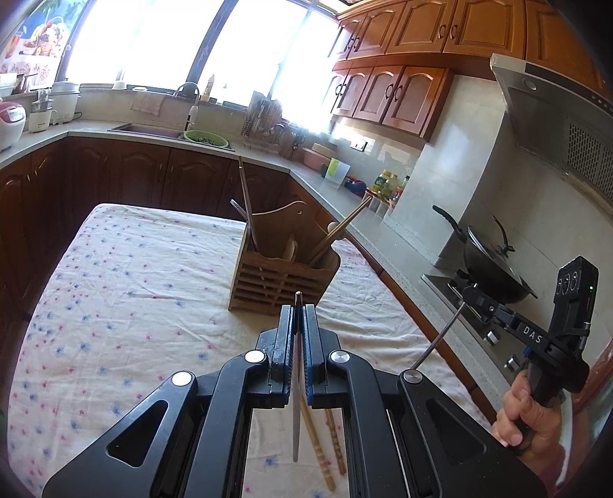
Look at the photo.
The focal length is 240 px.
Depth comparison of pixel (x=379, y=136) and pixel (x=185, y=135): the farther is pixel (x=379, y=136).
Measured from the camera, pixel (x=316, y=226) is 0.384 m away.
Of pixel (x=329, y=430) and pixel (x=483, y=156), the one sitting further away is pixel (x=483, y=156).
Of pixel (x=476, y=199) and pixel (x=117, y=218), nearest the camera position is pixel (x=117, y=218).
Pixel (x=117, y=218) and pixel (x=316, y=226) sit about 0.451 m from each other.
